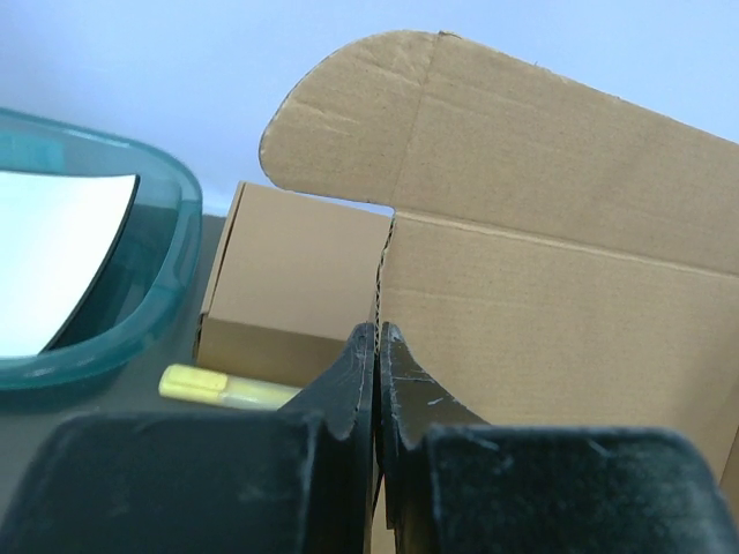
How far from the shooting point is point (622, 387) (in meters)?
0.219

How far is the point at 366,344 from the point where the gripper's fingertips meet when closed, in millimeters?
27

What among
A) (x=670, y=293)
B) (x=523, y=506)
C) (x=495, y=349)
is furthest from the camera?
(x=670, y=293)

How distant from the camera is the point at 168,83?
413mm

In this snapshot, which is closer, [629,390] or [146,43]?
[629,390]

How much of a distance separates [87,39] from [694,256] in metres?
0.470

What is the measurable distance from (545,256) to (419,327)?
6.1cm

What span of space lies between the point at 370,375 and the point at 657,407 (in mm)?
203

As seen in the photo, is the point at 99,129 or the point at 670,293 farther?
the point at 99,129

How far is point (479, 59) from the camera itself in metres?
0.149

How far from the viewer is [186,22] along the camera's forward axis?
38.2cm

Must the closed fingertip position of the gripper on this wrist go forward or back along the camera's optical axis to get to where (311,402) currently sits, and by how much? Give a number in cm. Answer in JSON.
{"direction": "back", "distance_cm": 6.4}

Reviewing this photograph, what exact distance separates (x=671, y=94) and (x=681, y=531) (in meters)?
0.630

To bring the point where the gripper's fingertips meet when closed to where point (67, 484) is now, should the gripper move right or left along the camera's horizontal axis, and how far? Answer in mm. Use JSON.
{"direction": "left", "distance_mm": 22}

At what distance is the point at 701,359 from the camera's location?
231 mm

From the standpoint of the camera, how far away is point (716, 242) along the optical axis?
0.682 ft

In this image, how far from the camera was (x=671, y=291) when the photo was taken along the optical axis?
0.211 metres

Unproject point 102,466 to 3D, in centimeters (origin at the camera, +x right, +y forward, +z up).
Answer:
(-2.0, 3.2, -1.4)

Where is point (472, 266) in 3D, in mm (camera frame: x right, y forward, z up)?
(38, 177, 5)

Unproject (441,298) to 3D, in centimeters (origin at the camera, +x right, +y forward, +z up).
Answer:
(2.6, 17.6, -0.8)

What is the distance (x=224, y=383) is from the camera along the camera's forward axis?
32.8 cm

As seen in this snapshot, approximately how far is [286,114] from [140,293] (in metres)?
0.301

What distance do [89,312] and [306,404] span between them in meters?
0.325

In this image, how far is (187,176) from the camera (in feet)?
1.272

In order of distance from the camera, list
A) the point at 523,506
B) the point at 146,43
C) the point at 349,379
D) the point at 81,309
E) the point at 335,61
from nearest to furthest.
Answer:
1. the point at 523,506
2. the point at 349,379
3. the point at 335,61
4. the point at 81,309
5. the point at 146,43

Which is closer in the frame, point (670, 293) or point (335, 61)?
point (335, 61)

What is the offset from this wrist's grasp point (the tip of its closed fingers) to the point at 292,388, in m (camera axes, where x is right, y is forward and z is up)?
(-0.065, 0.202, -0.067)
